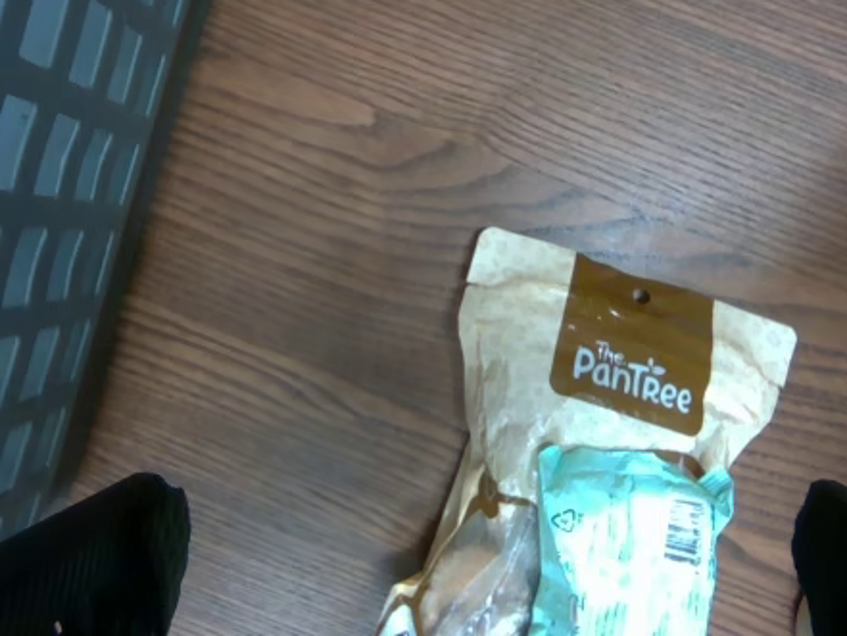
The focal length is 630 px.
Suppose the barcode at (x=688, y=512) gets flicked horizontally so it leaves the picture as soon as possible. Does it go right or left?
right

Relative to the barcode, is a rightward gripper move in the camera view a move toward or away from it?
toward

